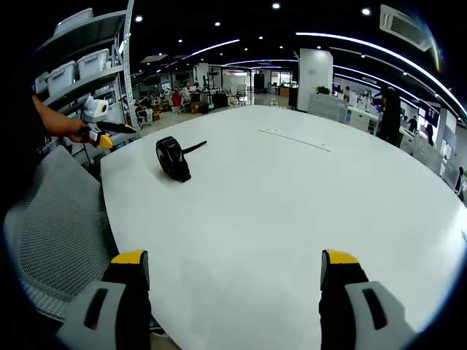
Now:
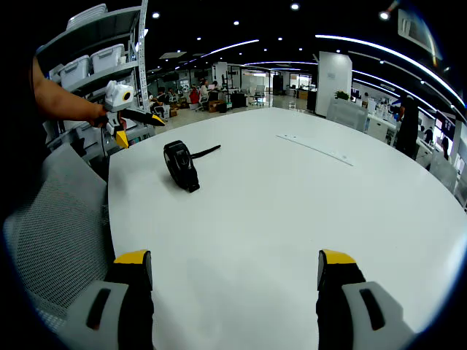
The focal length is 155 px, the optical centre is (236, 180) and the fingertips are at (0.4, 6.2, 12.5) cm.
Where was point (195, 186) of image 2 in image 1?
[187, 176]
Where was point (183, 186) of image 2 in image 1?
[175, 177]
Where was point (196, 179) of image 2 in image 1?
[188, 169]
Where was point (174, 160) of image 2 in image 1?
[167, 154]
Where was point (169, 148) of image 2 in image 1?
[161, 143]
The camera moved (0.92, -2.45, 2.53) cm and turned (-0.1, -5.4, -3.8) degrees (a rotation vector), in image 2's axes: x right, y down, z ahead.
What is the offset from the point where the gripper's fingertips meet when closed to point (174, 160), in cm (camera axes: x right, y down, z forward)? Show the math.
Match in image 1: (167, 154)
Lens distortion: too large to triangulate
Depth ≈ 27.9 cm
Right of the camera ≈ -11.8 cm
Down from the camera ≈ -3.7 cm
From the fingertips = (right, down, depth) − fingertips = (-11.8, -3.7, 27.9) − (0.4, 6.2, 12.5) = (-12.2, -9.9, 15.4) cm
Is that point where the fingertips would close? no
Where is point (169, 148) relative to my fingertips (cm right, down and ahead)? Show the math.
Match in image 1: (161, 143)
Lens distortion: too large to triangulate
Depth ≈ 28.1 cm
Right of the camera ≈ -13.1 cm
Down from the camera ≈ -6.3 cm
From the fingertips = (right, down, depth) − fingertips = (-13.1, -6.3, 28.1) − (0.4, 6.2, 12.5) = (-13.5, -12.5, 15.6) cm
Is that point where the fingertips would close? no
